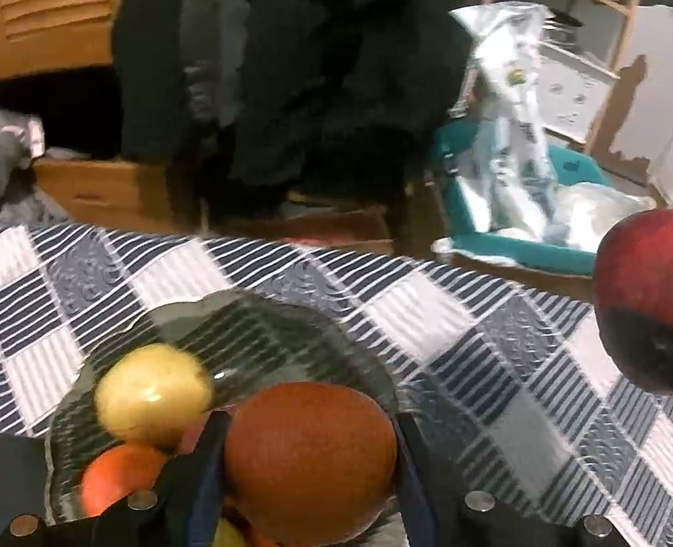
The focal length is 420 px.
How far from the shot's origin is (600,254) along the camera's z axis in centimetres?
13.4

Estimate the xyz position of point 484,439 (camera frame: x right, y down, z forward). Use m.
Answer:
(0.114, 0.121, 0.278)

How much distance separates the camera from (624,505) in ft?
0.878

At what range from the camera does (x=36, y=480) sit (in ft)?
0.699

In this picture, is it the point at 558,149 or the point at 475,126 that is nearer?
the point at 475,126

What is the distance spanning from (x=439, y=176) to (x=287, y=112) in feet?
0.772

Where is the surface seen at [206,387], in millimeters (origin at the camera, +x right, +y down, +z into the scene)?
(-86, 75, 257)

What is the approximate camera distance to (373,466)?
0.289 feet

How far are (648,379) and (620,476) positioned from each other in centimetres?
29.3

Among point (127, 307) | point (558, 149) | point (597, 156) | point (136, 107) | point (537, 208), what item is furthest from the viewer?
point (597, 156)

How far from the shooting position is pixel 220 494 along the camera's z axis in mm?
86

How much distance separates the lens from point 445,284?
37.2 centimetres

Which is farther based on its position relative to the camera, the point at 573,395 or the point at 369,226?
the point at 369,226

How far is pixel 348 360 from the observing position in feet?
0.952

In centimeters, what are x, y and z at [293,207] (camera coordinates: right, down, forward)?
(-8.6, -13.4, 82.5)

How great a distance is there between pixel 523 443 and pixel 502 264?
266mm

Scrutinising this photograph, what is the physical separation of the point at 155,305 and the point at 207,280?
5.1 centimetres

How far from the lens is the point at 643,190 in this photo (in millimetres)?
1528

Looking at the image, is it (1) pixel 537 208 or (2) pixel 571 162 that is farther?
(2) pixel 571 162

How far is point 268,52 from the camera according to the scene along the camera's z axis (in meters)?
0.416

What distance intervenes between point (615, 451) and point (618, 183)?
5.414 feet

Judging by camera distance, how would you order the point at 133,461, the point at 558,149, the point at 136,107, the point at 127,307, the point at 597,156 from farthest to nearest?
the point at 597,156
the point at 558,149
the point at 136,107
the point at 127,307
the point at 133,461

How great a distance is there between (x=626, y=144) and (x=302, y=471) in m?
2.004
